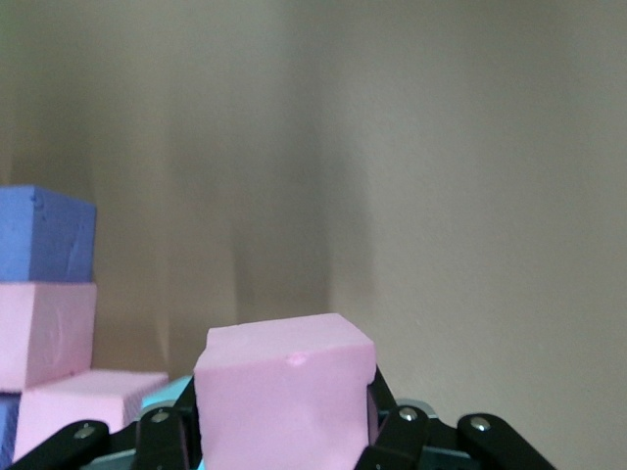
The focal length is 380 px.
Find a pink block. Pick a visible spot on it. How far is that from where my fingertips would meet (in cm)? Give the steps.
Where the fingertips would meet: at (290, 374), depth ≈ 16.4 cm
Pink block: at (281, 384), depth ≈ 12.9 cm
Forward = object depth - fingertip depth = 12.9 - 16.4 = -3.5 cm
Right of the fingertips ≈ -0.1 cm
Down from the fingertips ≈ -0.9 cm
Total distance = √(forward² + right² + down²) = √((-3.5)² + (-0.1)² + (-0.9)²) = 3.6 cm
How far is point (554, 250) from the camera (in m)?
0.268
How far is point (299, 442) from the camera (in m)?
0.130
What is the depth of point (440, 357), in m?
0.262
